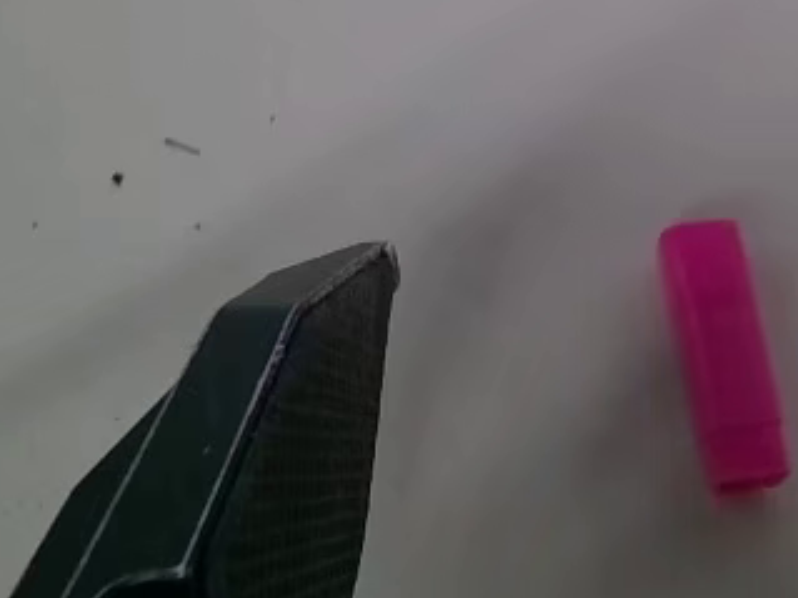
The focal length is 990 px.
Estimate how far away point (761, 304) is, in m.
0.127
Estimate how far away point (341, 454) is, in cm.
8.2
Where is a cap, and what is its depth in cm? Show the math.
Pixel: (721, 356)
Edge pixels: (694, 221), (755, 495)
Size in the image = √((755 − 694)² + (495 − 221)²) = 281 px
Real size ≈ 3.4 cm
Distance from the camera = focal length × real size / size in the image = 990 × 3.4 / 281 = 12.0 cm
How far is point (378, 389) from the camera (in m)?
0.096
